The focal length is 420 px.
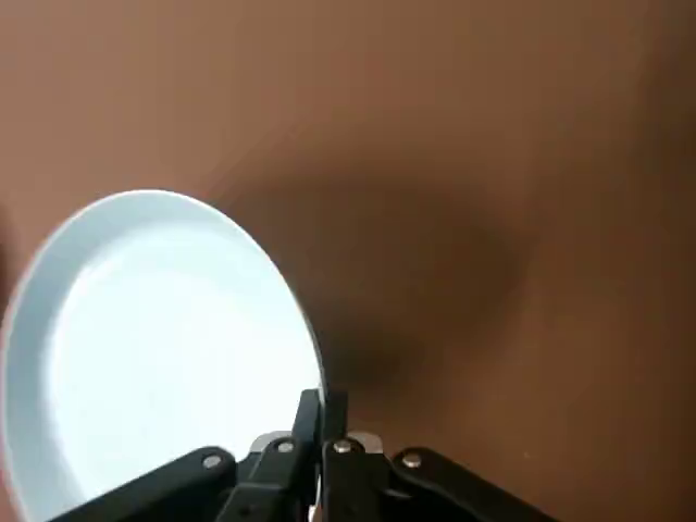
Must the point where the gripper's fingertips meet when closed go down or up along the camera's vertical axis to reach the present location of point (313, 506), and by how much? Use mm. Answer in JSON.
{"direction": "down", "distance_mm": 21}

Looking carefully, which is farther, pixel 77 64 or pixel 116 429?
pixel 77 64

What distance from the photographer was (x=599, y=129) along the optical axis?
0.932 ft

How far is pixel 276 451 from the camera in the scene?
106mm

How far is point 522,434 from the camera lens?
0.30 m

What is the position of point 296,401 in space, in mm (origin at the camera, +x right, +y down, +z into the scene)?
(-20, 52, 157)

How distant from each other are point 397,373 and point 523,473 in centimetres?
12.2

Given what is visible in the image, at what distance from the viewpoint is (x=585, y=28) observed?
276 millimetres

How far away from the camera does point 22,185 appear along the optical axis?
0.27 metres

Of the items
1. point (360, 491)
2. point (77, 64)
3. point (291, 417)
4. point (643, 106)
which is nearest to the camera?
point (360, 491)

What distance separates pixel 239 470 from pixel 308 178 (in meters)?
0.20

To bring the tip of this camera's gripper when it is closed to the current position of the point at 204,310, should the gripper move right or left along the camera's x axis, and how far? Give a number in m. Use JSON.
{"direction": "left", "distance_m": 0.049}

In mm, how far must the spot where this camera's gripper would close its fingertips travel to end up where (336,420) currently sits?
32

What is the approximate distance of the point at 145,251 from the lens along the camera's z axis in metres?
0.17

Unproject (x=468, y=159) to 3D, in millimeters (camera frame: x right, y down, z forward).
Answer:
(79, -69, 281)

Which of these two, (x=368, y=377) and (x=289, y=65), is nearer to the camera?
(x=289, y=65)

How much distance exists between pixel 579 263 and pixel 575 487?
0.544 feet

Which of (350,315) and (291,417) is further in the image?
(350,315)

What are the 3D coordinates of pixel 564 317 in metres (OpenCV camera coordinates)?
(0.152, 0.038, 0.295)

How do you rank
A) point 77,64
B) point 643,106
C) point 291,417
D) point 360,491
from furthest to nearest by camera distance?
point 643,106 → point 77,64 → point 291,417 → point 360,491

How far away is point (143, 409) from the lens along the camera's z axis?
17.8 centimetres

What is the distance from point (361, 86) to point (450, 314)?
16.4 cm

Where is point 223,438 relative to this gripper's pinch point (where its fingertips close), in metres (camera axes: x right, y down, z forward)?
(-0.043, 0.018, 0.017)

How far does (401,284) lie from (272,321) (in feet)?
0.47

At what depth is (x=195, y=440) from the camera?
0.577ft

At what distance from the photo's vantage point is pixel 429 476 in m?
0.10

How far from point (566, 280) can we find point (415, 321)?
4.30 inches
